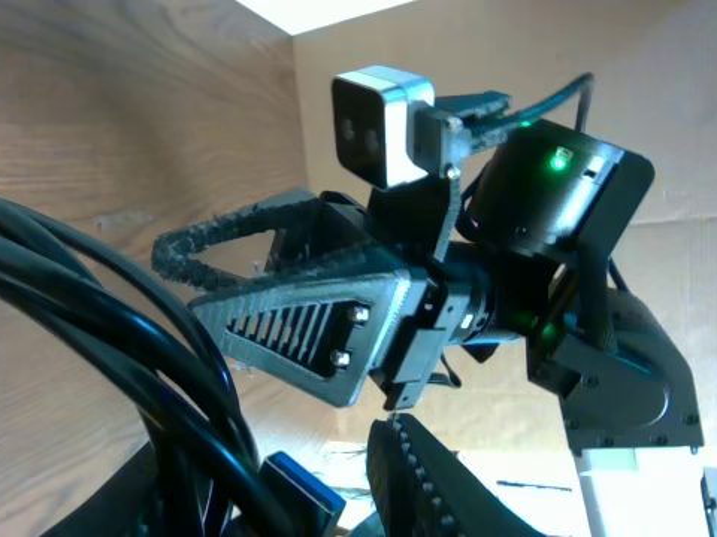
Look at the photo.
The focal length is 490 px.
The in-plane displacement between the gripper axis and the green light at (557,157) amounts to 124 millimeters to the right and 19 millimeters up.
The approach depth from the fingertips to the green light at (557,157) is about 158 millimeters.
